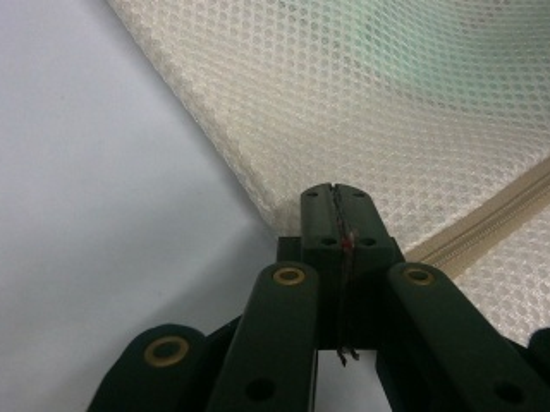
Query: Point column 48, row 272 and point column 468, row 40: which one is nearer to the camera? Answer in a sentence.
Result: It looks like point column 48, row 272 is nearer.
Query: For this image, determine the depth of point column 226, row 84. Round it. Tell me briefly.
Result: About 13 centimeters from the camera.
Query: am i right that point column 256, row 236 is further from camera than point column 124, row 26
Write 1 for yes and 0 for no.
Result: 0
